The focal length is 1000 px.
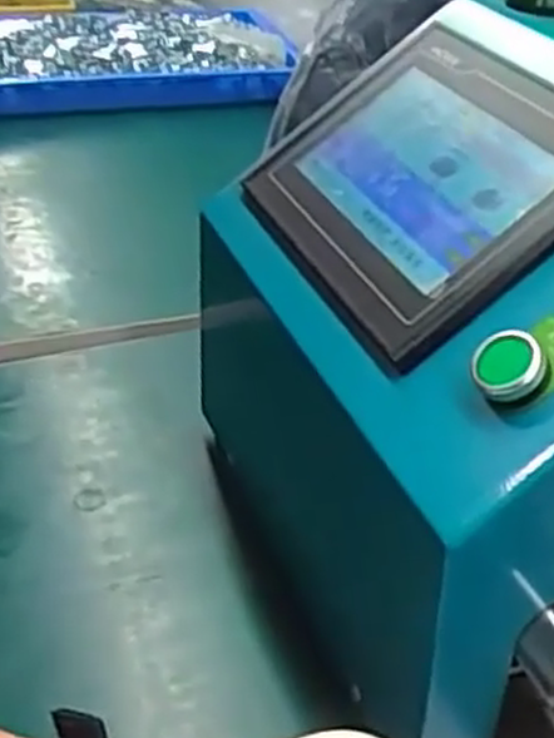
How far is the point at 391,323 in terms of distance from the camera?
0.441m

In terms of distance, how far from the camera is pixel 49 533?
1.993ft

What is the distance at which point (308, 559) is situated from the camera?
23.92 inches

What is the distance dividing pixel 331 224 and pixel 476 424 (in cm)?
15.3

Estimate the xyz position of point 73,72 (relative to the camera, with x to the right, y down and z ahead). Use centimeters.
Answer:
(-24.0, -35.0, 115.9)

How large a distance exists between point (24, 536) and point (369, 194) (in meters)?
0.289

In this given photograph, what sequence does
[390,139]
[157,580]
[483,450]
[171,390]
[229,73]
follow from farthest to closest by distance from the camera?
1. [229,73]
2. [171,390]
3. [157,580]
4. [390,139]
5. [483,450]

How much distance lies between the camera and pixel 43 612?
1.830 feet

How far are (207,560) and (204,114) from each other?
742mm

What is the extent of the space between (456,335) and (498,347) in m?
0.036

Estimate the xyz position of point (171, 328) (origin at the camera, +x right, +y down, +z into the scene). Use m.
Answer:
(-0.082, -0.032, 0.783)

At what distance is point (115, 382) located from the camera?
0.727 metres

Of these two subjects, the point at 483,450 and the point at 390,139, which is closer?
the point at 483,450

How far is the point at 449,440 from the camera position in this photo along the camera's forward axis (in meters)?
0.403

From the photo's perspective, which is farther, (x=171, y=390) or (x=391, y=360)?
(x=171, y=390)

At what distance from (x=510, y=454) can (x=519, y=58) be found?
0.232 meters

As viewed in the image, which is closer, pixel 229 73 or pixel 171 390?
pixel 171 390

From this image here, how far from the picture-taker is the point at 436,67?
529 millimetres

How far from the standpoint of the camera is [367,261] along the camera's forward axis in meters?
0.474

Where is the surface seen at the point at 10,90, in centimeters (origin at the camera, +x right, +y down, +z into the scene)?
(-30.5, -31.9, 113.3)

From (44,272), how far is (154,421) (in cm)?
23.5

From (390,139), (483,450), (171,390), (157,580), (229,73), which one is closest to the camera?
(483,450)

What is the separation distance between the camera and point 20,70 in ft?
3.799
